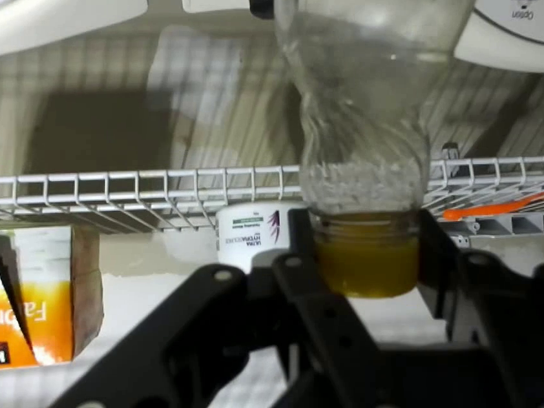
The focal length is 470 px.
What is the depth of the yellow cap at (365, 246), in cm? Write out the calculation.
Actual span ≈ 2.7 cm
Edge pixels: (365, 213), (367, 298)
Span in pixels = √((367 - 365)² + (298 - 213)²) = 85 px
Distance = focal length × actual span / span in pixels = 470 × 2.7 / 85 = 14.9 cm
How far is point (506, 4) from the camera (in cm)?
51.9
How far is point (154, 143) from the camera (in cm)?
72.1
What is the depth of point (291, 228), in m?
0.147
